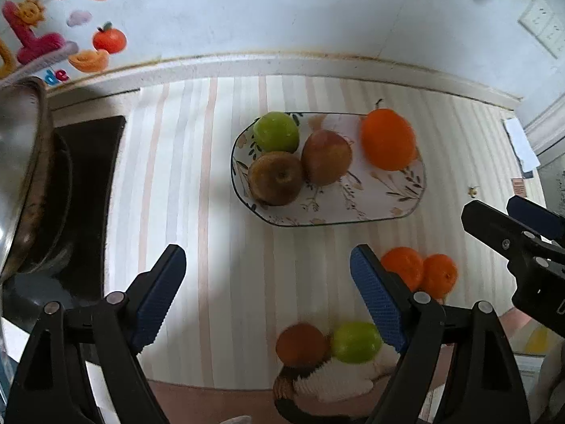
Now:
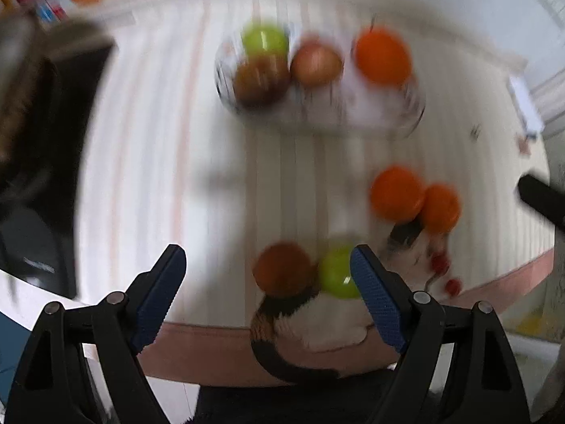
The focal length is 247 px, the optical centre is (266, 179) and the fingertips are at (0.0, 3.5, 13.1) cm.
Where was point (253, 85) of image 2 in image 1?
[268, 182]
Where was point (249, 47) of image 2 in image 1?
[263, 140]
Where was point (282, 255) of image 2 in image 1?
[299, 333]
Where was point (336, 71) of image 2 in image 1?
[346, 163]
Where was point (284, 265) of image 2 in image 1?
[302, 341]
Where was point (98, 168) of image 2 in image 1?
[121, 257]
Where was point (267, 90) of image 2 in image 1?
[281, 188]
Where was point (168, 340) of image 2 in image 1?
[199, 401]
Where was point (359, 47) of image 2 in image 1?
[365, 130]
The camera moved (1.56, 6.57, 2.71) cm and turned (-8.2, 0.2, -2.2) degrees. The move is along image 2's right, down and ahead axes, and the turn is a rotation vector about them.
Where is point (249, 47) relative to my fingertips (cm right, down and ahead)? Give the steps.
Same point in image 1: (263, 140)
Lens distortion: too large to triangulate
Estimated depth ~ 25.7 cm
Right of the camera ~ -1.9 cm
Down from the camera ~ -15.3 cm
From the fingertips = (right, down, depth) - fingertips = (-1.9, -15.3, 25.7) - (0.0, 3.5, 13.1) = (-1.9, -18.8, 12.6) cm
If I closed now, would that point be between the fingertips? no
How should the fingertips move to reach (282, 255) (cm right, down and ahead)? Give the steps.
Same point in image 1: (299, 333)
Lens distortion: too large to triangulate
Estimated depth ~ 21.4 cm
Right of the camera ~ 1.4 cm
Down from the camera ~ 6.8 cm
From the fingertips = (right, down, depth) - fingertips = (1.4, 6.8, 21.4) - (0.0, 3.5, 13.1) = (1.4, 3.3, 8.3) cm
If I closed now, would that point be between the fingertips? no
